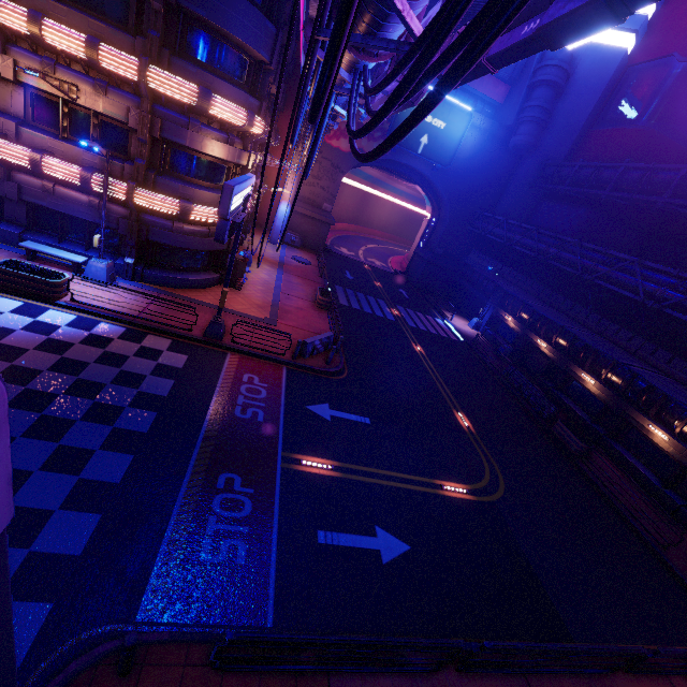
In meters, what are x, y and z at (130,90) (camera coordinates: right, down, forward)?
(-8.92, -10.58, 14.38)

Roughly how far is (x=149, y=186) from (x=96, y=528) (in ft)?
47.3

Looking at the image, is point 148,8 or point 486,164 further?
point 486,164

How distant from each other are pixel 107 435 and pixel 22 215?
13.8 m

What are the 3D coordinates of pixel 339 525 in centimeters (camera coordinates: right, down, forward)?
(-11, 534, 1009)

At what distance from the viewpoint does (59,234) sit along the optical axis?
1664 centimetres

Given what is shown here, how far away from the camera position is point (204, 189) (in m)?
17.1

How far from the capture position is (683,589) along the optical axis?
13.1m

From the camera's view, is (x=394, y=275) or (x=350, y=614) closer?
(x=350, y=614)

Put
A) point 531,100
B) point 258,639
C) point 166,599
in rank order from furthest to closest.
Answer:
point 531,100 > point 166,599 > point 258,639

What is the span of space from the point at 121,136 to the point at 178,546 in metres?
17.1

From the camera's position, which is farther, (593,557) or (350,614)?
(593,557)

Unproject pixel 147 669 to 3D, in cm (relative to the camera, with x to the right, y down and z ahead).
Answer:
(-343, 570, 601)

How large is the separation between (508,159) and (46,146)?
40.0 meters

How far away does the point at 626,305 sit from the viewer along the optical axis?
2328cm

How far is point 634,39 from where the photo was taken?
1241 inches

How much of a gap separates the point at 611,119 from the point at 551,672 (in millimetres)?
42564

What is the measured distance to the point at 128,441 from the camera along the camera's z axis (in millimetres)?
9914

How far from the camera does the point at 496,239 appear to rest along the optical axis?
34469mm

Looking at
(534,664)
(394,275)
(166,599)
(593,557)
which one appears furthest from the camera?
(394,275)

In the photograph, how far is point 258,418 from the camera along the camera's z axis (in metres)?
12.7

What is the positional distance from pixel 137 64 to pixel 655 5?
44.0 m

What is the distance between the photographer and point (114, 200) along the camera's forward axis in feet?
53.2
